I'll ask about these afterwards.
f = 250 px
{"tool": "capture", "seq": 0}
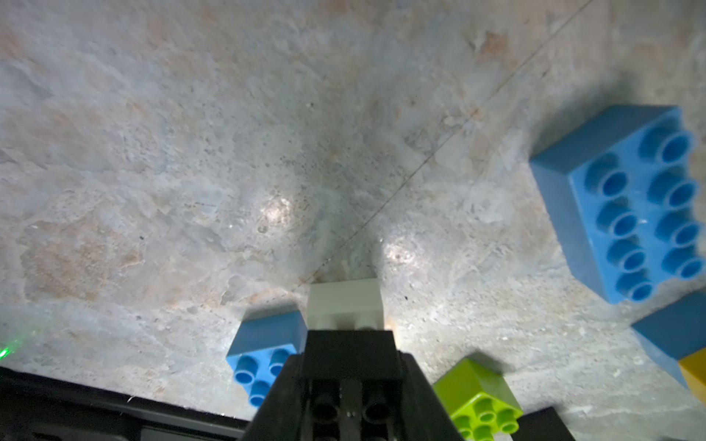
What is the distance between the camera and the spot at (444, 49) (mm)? 79 mm
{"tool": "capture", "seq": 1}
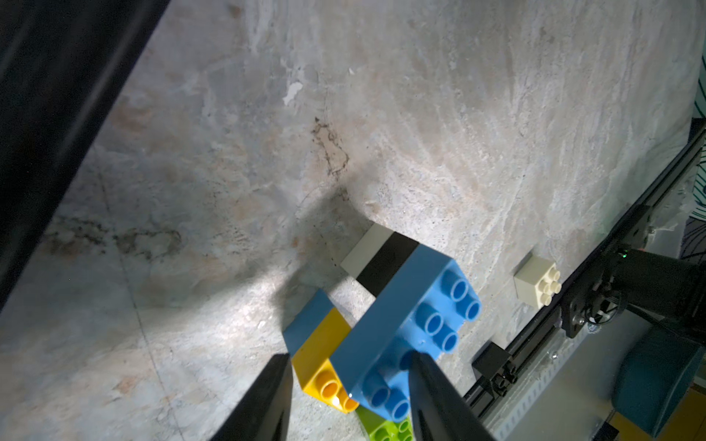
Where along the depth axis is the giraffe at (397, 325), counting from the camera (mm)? 91 mm
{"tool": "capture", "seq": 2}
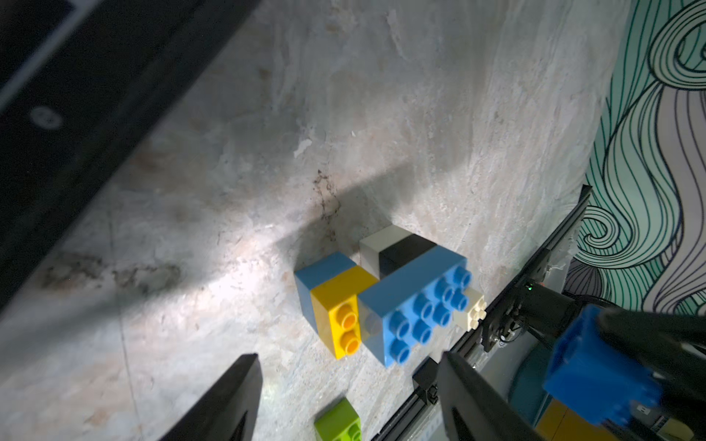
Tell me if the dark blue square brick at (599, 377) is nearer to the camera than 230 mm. yes
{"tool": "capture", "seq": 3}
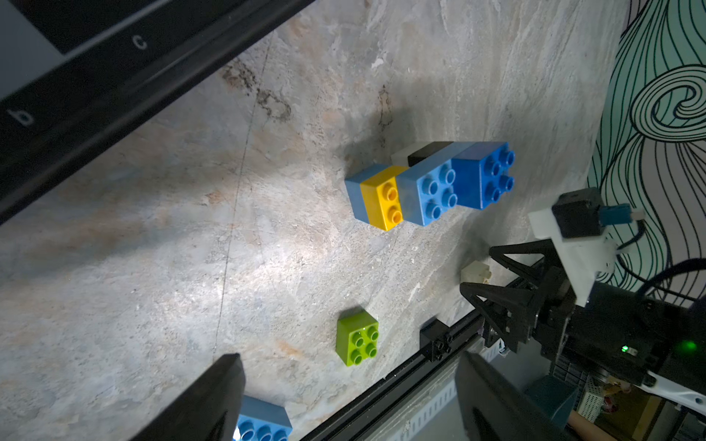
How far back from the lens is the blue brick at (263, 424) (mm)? 175 mm
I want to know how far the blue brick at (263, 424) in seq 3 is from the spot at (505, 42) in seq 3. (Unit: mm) 386 mm
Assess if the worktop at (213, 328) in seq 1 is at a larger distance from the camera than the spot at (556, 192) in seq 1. no
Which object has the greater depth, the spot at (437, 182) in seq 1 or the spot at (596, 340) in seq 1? the spot at (596, 340) in seq 1
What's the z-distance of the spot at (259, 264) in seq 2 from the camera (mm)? 127 mm
